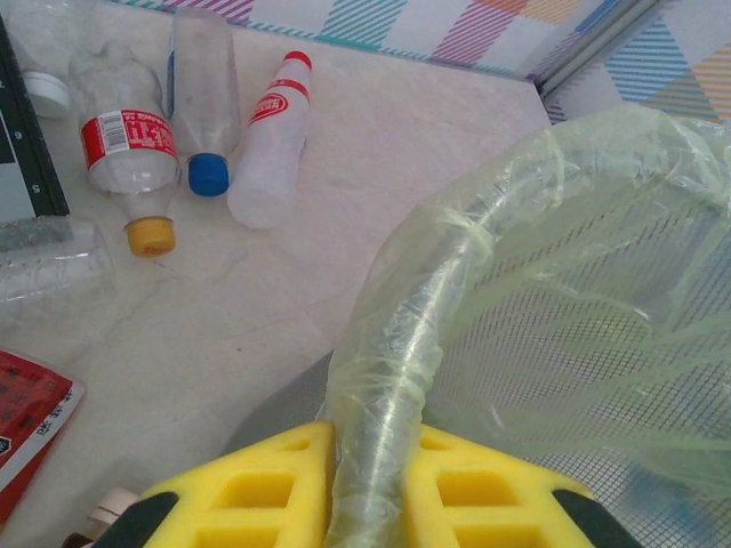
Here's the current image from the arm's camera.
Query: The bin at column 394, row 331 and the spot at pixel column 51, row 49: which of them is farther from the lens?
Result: The spot at pixel column 51, row 49.
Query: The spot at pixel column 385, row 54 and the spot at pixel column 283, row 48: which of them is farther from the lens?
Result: The spot at pixel column 385, row 54.
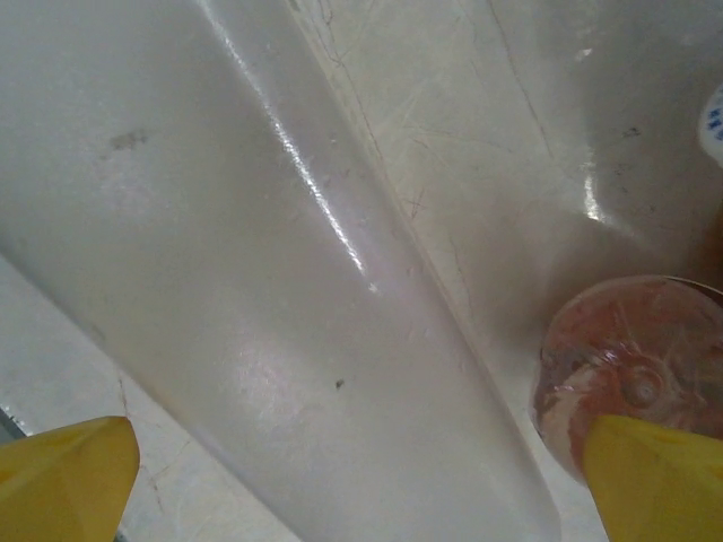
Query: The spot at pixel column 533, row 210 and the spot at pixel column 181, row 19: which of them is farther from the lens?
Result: The spot at pixel column 533, row 210.
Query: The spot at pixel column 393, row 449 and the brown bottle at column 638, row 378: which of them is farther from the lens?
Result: The spot at pixel column 393, row 449.
